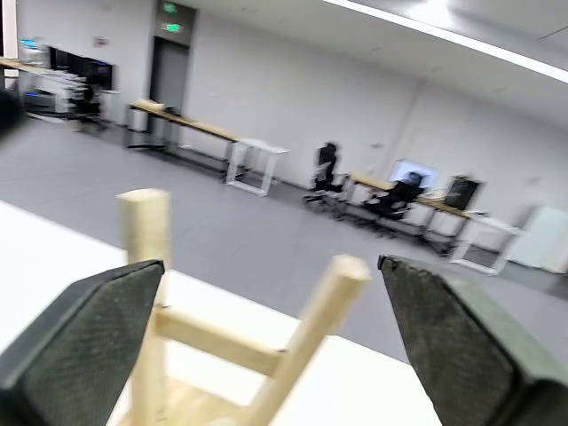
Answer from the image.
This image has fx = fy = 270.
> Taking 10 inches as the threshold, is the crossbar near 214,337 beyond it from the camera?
no
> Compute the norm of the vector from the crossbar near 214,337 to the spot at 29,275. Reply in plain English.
Straight line: 13.7 inches.
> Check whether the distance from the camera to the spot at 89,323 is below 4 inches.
yes
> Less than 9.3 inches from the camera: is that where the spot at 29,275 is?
no
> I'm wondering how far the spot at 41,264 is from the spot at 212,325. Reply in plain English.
Straight line: 14.3 inches.
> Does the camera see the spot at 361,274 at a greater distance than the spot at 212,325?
no
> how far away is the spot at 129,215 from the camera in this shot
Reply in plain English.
About 5.3 inches from the camera.
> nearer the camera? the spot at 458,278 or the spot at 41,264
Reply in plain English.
The spot at 458,278, I think.
